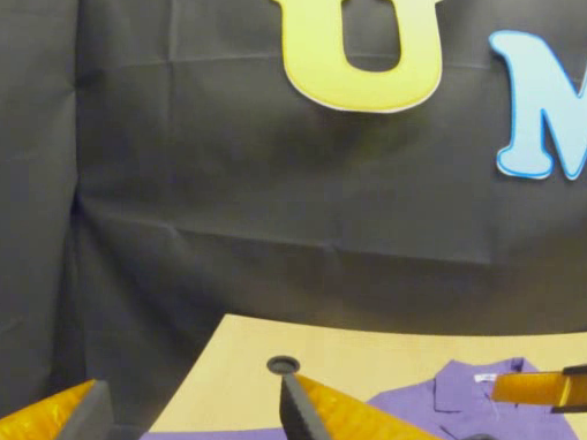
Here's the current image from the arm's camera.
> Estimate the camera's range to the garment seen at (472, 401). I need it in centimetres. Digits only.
51.9
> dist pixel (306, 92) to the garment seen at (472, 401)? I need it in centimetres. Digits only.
74.8
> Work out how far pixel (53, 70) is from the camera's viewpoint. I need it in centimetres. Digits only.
73.0
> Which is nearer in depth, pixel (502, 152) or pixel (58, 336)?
pixel (502, 152)
